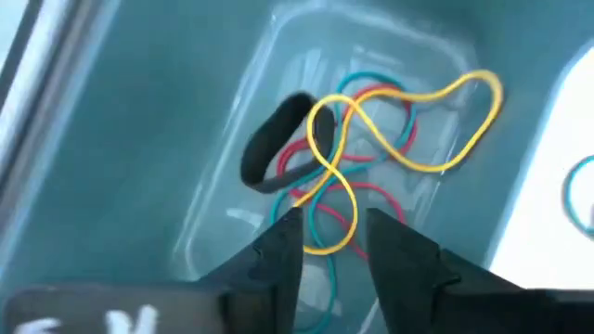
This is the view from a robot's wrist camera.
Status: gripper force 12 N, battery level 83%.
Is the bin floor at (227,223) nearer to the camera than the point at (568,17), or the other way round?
The point at (568,17).
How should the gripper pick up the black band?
Pinch one side gently and lift slowly.
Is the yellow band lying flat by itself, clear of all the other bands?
No, the yellow band is tangled with other bands.
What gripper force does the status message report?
12 N
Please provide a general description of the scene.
A dark gripper is positioned over a translucent container in which several thin, colorful bands lie tangled together with a wider black band. To the right, part of another thin band rests on a white surface. The image is somewhat blurry.
